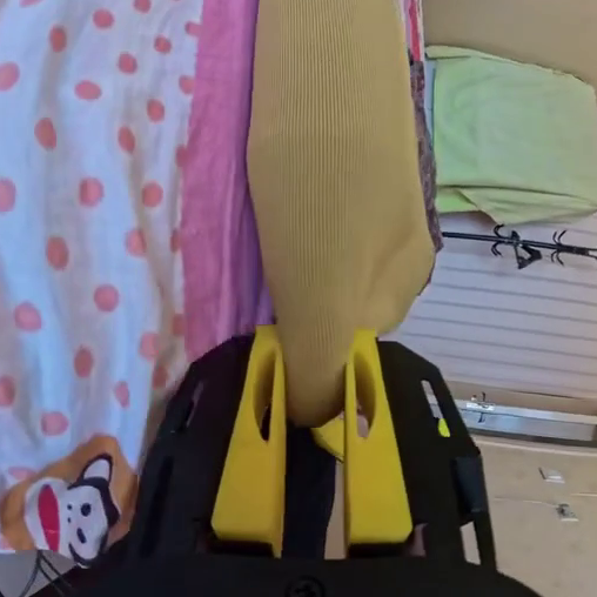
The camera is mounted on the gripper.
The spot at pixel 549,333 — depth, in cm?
It's about 189 centimeters away.
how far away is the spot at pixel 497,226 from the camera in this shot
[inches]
Estimated at 73 inches.
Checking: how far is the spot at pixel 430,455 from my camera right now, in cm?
About 7 centimeters.
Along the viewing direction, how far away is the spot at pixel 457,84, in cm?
Approximately 158 centimeters.
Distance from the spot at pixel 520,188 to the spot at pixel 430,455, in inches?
Around 82 inches, point to point.
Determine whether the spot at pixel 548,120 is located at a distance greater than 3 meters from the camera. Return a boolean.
false
